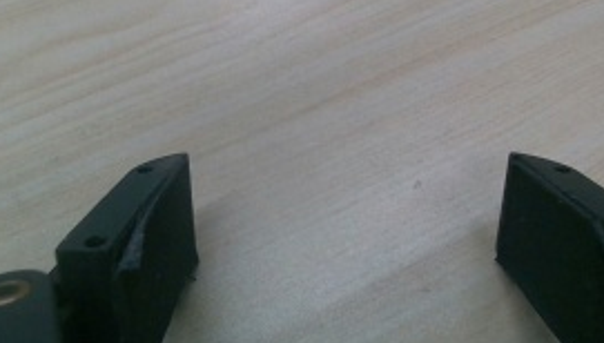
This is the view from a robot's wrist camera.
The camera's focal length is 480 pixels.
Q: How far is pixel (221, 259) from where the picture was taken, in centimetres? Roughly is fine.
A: 11 centimetres
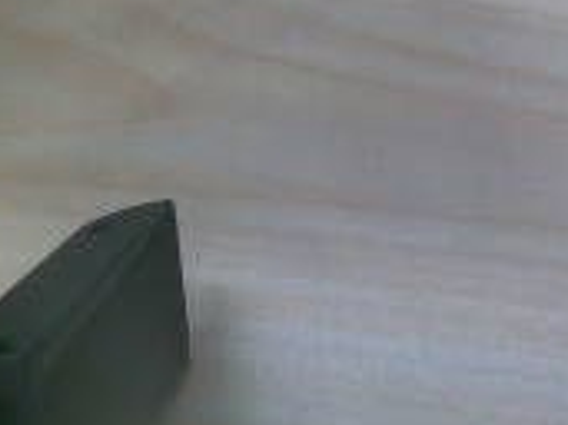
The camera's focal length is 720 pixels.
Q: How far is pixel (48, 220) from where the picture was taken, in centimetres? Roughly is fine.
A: 14 centimetres
